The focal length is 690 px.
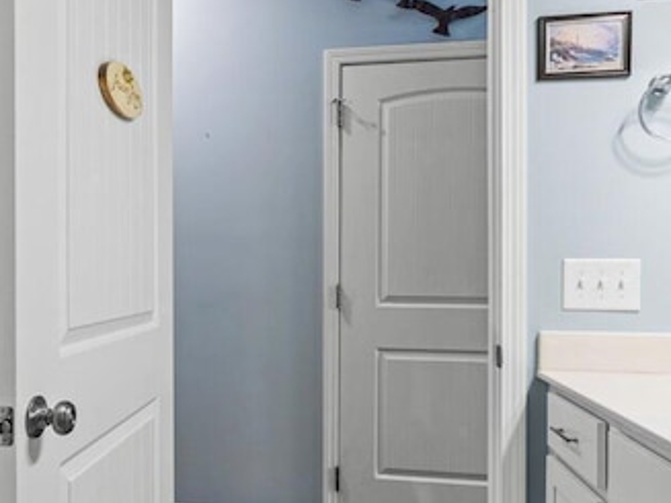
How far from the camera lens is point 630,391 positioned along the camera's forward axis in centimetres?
154

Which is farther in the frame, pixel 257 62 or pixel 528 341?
pixel 257 62

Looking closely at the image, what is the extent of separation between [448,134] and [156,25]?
153cm

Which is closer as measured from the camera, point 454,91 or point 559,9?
point 559,9

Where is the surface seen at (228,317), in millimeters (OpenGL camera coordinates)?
(-461, -281, -2905)

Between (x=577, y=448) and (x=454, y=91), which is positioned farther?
(x=454, y=91)

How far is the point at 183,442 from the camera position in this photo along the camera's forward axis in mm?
2909

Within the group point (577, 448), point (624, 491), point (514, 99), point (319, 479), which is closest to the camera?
point (624, 491)

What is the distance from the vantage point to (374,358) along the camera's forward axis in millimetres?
2916

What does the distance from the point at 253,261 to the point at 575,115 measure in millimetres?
1474

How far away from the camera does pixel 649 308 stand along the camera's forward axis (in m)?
1.81

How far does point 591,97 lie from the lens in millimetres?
1814

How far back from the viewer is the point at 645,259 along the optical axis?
5.94 feet

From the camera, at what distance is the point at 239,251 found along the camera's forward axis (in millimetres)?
2905

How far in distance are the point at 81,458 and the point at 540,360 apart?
1.14 metres

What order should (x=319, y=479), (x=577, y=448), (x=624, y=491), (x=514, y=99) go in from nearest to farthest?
(x=624, y=491), (x=577, y=448), (x=514, y=99), (x=319, y=479)

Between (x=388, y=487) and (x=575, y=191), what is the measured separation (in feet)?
5.26

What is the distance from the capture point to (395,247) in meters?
2.92

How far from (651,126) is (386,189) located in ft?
4.02

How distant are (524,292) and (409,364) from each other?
120cm

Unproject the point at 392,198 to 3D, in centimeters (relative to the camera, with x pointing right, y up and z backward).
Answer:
(22, 22, -291)

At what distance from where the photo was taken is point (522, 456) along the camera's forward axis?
1793 mm

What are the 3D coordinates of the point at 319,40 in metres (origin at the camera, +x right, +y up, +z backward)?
(-0.08, 0.87, -2.90)
